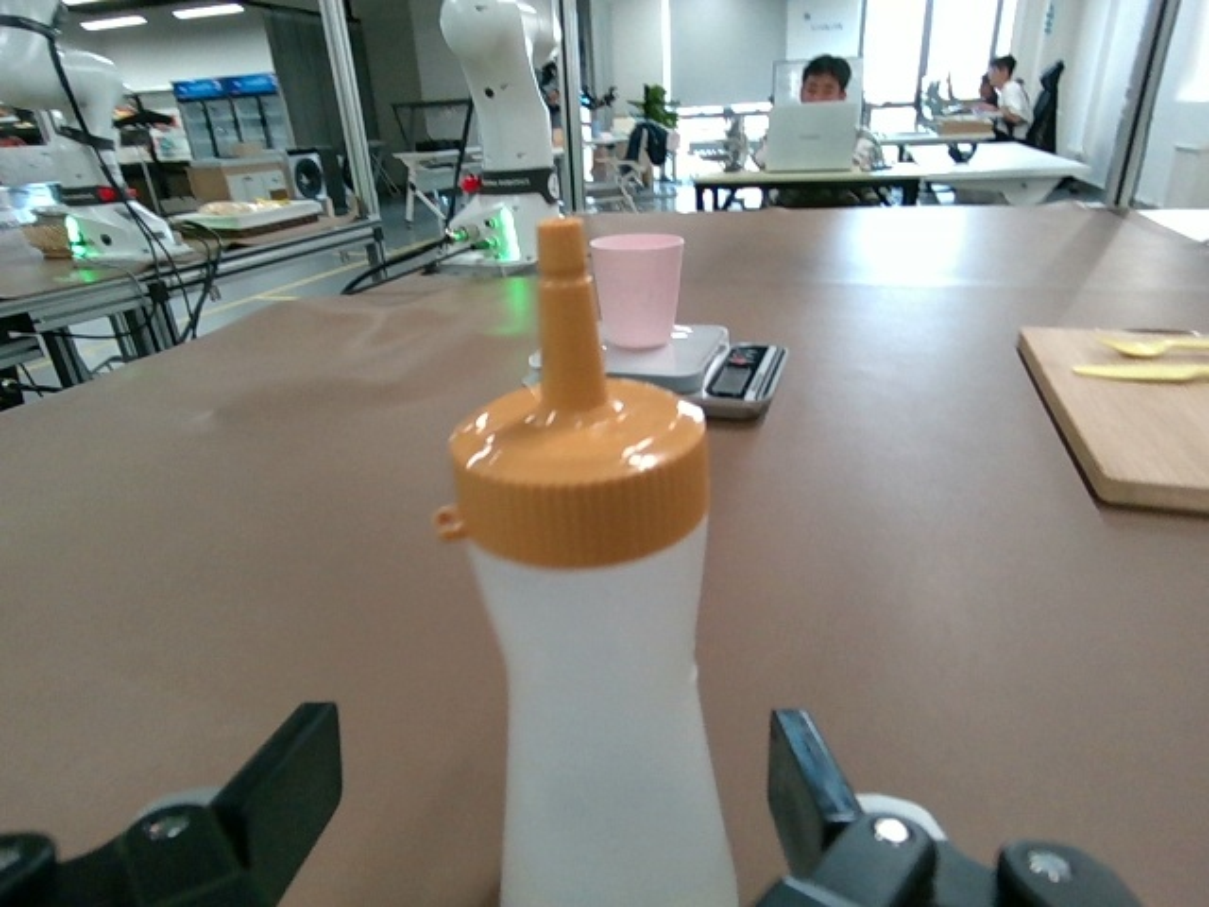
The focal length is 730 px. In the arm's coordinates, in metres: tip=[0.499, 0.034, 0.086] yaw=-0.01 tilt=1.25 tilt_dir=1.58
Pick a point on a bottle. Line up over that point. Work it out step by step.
Bottle: at (580, 471)
Going straight down, the gripper lands at: (561, 722)
Offset right in the image ≈ 0.010 m
Offset up in the image ≈ -0.006 m (measured parallel to the ground, though from here the point appears above the landing spot)
Image right, in the arm's axes = (cos(yaw), sin(yaw)) = (cos(-0.01), sin(-0.01)) = (1.000, -0.010)
Image up, in the arm's axes = (-sin(yaw), cos(yaw)) = (0.010, 1.000)
Move = offset right × image right + offset up × image up = 0.010 × (1.000, -0.010) + (-0.006) × (0.010, 1.000) = (0.010, -0.006) m
New position = tip + move = (0.499, 0.034) + (0.010, -0.006) = (0.509, 0.028) m
Length of the move = √(0.010² + (-0.006)²) = 0.012 m
Lined up already (within 0.02 m)? 0.012 < 0.02, so yes
